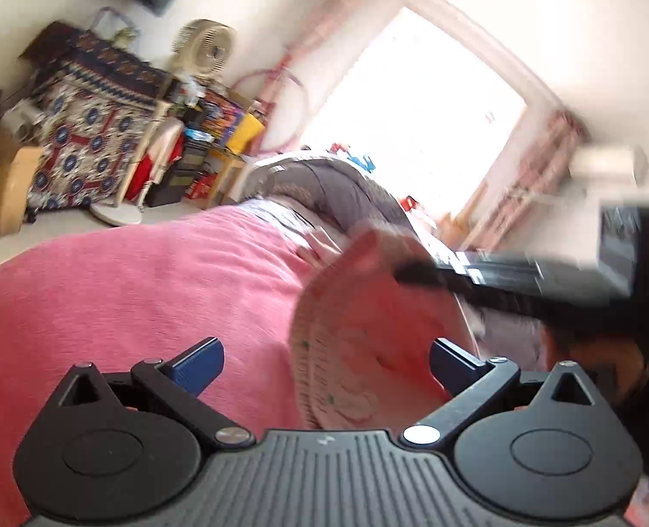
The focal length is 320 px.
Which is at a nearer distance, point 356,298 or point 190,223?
point 356,298

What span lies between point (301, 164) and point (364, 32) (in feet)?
6.38

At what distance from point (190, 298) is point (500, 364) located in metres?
0.17

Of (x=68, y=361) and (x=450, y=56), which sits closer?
(x=68, y=361)

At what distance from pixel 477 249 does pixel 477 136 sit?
123.3 centimetres

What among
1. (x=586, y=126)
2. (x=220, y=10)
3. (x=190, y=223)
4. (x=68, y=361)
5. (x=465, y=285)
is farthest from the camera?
(x=586, y=126)

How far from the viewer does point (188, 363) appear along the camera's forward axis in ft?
0.34

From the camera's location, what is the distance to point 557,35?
1.42m

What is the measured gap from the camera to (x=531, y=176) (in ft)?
7.49

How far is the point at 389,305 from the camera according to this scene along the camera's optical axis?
0.21m

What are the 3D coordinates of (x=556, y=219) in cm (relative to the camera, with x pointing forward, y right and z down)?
(229.3, 204.9, -39.3)

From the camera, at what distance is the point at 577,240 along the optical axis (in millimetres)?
1958

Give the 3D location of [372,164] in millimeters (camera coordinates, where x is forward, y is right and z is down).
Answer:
(2917, 449, -936)

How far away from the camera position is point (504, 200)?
233.6cm

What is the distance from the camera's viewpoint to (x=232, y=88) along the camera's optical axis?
230.0 centimetres

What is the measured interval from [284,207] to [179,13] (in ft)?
4.21

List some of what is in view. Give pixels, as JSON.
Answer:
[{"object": "pale pink trousers", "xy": [362, 330]}]

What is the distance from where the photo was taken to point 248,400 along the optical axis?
15.3cm
